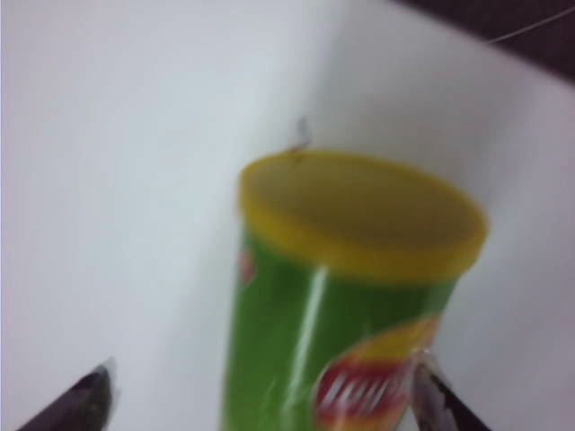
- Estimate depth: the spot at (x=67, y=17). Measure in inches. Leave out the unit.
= 7.6
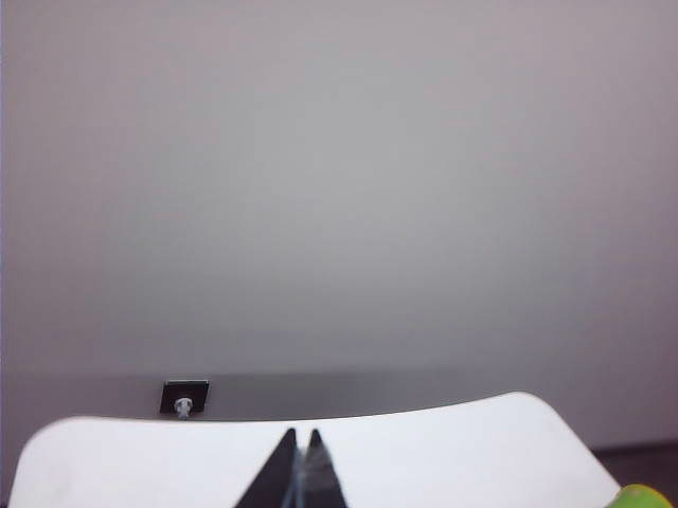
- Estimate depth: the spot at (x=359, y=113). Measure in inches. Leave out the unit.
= 31.5
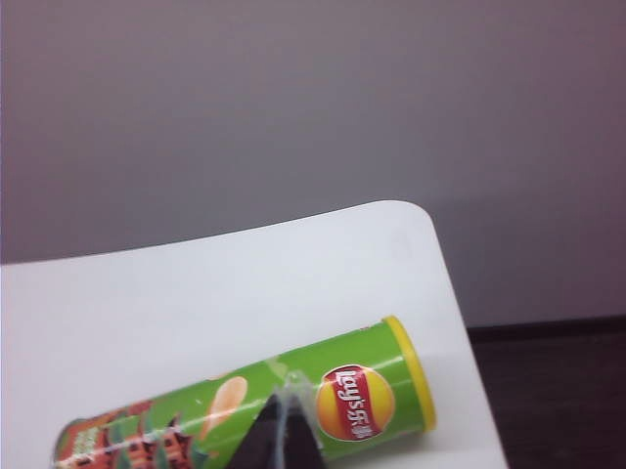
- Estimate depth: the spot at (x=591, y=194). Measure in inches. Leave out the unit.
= 33.5
